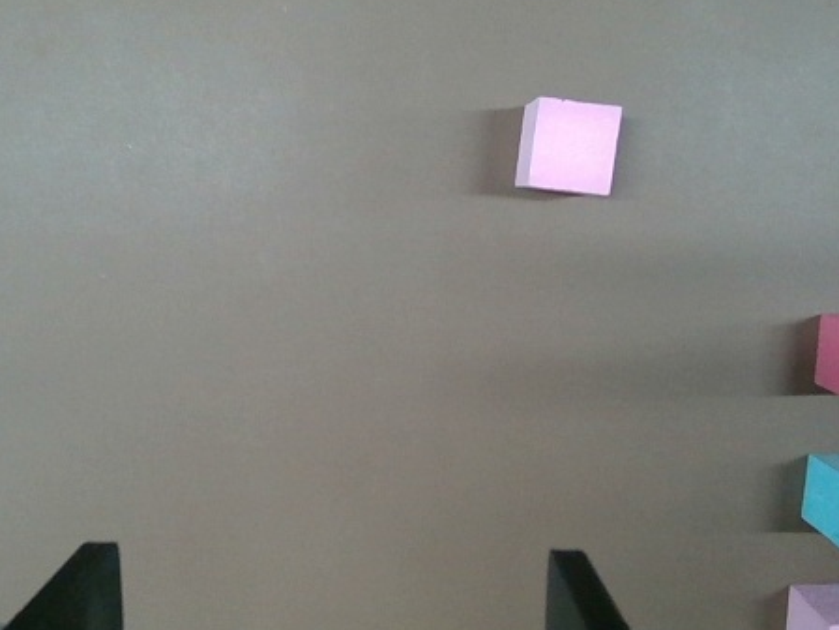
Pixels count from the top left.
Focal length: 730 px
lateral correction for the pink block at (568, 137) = Right: 0.143 m.
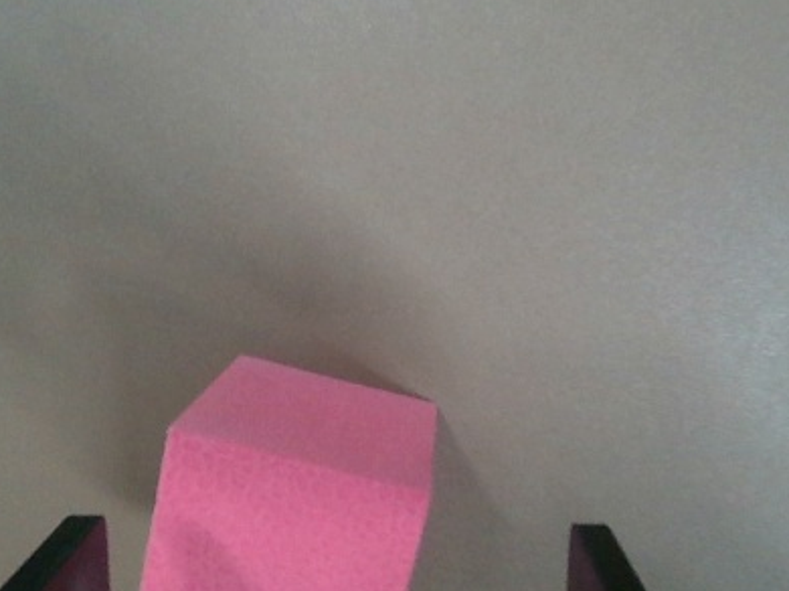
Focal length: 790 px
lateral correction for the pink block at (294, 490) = Left: 0.010 m.
